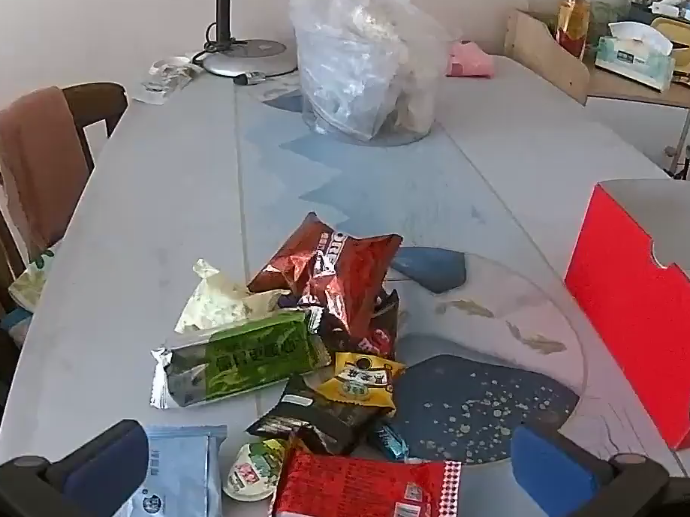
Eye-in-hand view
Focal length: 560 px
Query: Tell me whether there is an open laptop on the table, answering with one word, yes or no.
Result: No
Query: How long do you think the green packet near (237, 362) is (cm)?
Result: 11.7
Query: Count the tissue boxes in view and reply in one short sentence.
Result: There is one tissue box in view.
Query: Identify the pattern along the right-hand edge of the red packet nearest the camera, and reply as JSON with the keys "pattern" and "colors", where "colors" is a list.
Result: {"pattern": "checkered", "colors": ["red", "white"]}
